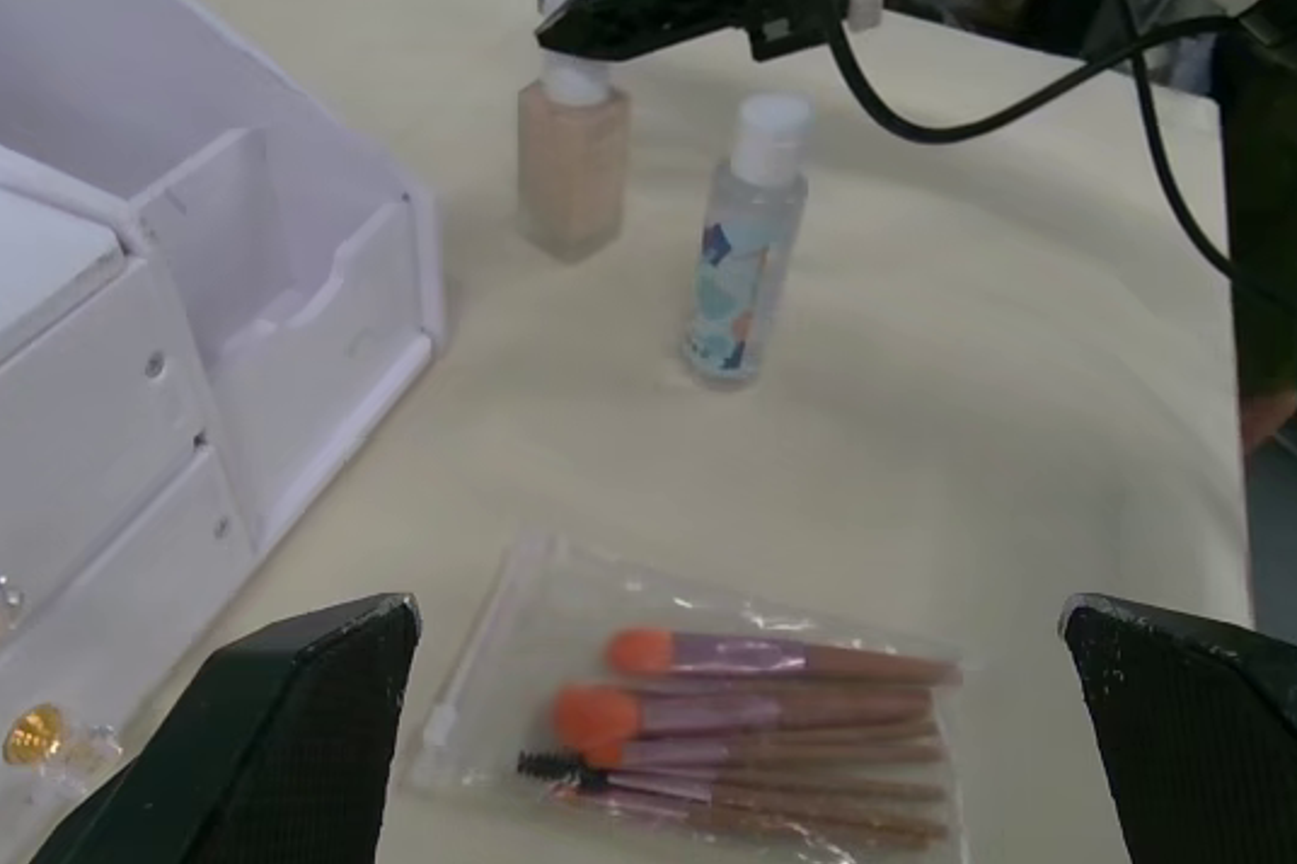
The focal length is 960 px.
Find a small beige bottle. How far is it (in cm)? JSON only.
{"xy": [572, 117], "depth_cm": 36.3}
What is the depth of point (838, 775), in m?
0.27
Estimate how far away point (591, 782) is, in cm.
26.1
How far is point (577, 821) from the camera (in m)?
0.26
